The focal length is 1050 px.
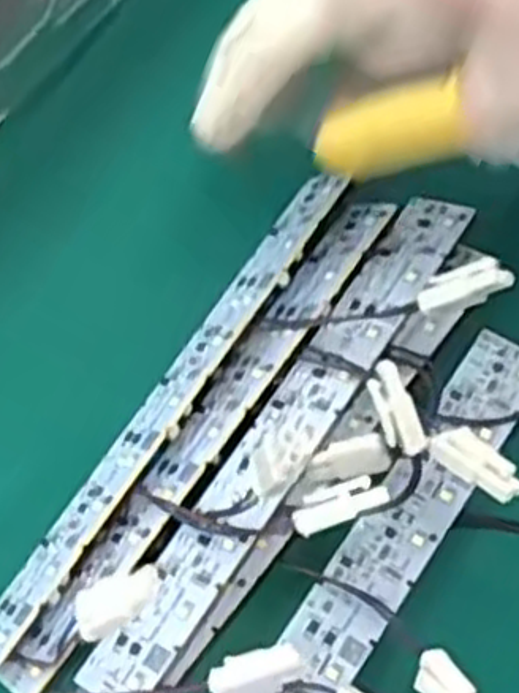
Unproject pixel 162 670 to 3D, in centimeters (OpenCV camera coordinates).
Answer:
(-2.7, 8.9, 28.3)

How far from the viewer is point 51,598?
29.9 centimetres

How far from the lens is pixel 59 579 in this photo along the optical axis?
30.2 cm

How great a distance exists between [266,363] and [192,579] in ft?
0.239

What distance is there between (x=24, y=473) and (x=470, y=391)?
6.12 inches

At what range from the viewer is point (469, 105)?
11.17 inches

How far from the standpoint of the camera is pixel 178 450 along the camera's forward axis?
0.325 m

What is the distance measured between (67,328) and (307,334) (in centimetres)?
9.4

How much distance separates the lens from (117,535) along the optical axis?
1.027 feet

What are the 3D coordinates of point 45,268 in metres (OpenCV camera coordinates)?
(-0.077, -0.028, 0.373)

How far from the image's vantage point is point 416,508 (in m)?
0.324

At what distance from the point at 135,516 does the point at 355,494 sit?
0.070 meters

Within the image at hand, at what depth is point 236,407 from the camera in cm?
32.4

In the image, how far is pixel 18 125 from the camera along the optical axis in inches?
14.44

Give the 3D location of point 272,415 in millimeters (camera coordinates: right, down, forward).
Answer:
(4, 22, 327)

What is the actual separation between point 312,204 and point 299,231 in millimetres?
11

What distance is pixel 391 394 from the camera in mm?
292

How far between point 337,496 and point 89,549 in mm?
79
